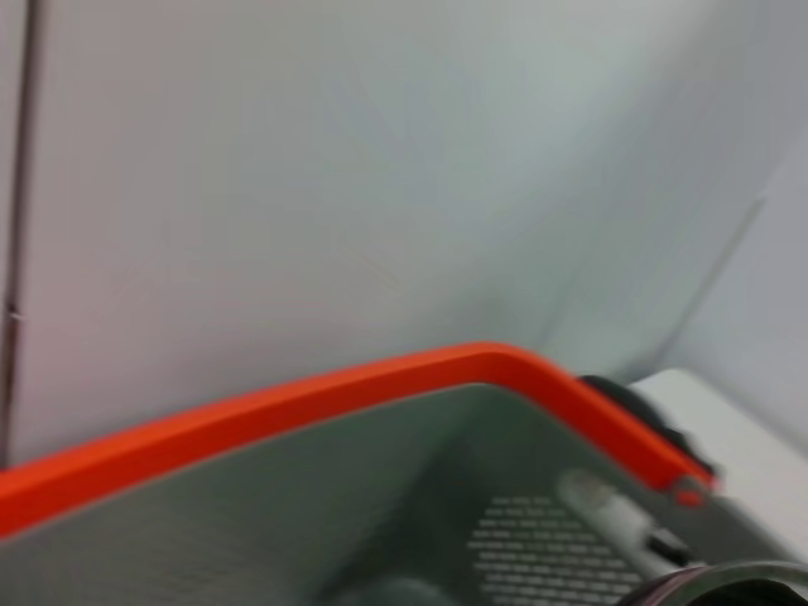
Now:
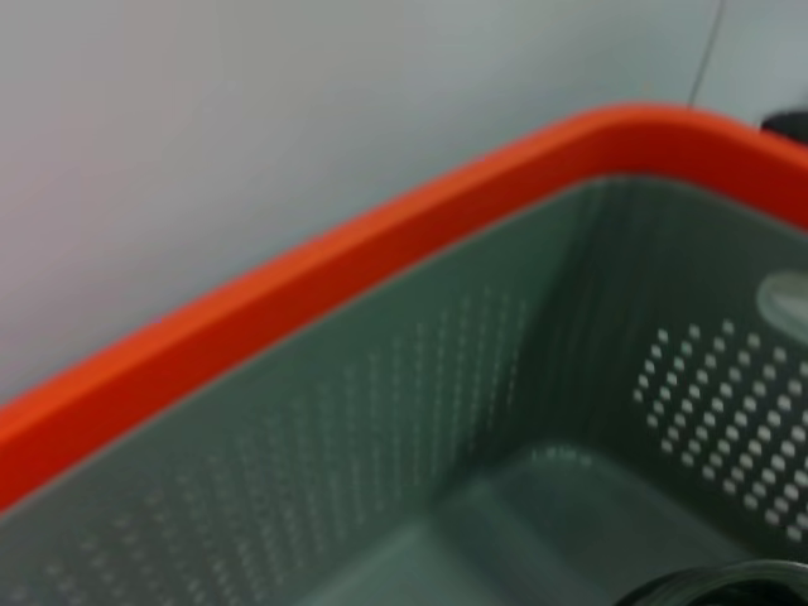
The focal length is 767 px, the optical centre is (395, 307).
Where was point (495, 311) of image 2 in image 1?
[398, 456]
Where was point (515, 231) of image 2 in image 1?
[426, 404]
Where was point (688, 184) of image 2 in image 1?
[530, 401]
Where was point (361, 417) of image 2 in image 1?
[298, 507]
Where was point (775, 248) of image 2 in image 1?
[574, 451]
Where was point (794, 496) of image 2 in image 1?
out of view
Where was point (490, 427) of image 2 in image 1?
[366, 549]
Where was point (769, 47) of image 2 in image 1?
[590, 331]
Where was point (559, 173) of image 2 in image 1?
[459, 375]
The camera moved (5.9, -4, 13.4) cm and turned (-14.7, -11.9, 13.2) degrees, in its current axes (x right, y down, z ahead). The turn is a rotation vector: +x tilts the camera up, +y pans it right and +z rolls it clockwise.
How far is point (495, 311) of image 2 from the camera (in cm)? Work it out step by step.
Match in image 1: (398, 456)
Lens distortion: small
Without the rotation = (398, 456) rotated by (14.7, 11.9, -13.2) degrees = (570, 236)
Shift in x = 570 - 495 = 75 px
Pixels from centre = 570 - 395 = 175 px
Depth = (focal length * move right - pixels from centre * move ahead) / shift = (767 * 5.9 - 175 * 13.4) / 75 = (4525.3 - 2345) / 75 = 2180.3 / 75 = 29.1 cm
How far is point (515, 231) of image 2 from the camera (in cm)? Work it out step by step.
Match in image 1: (426, 404)
Lens distortion: small
Without the rotation = (426, 404) rotated by (14.7, 11.9, -13.2) degrees = (588, 178)
Shift in x = 588 - 515 = 73 px
Pixels from centre = 588 - 395 = 193 px
Depth = (focal length * move right - pixels from centre * move ahead) / shift = (767 * 5.9 - 193 * 13.4) / 73 = (4525.3 - 2586.2) / 73 = 1939.1 / 73 = 26.6 cm
